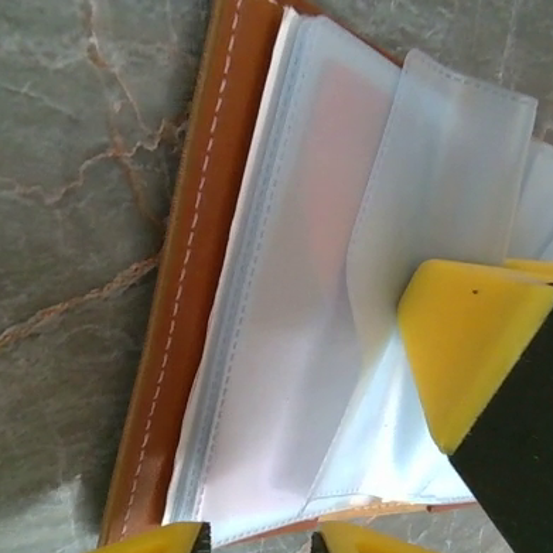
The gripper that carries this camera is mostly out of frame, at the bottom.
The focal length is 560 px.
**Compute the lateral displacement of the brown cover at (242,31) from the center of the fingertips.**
left: 0.003 m

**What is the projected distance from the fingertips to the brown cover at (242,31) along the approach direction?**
0.031 m

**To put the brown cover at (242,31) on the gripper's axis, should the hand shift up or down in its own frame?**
up

